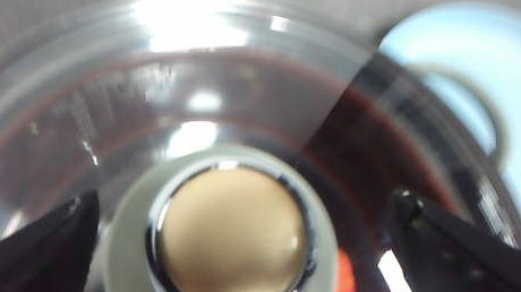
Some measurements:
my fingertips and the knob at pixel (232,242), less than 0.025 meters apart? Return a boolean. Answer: True
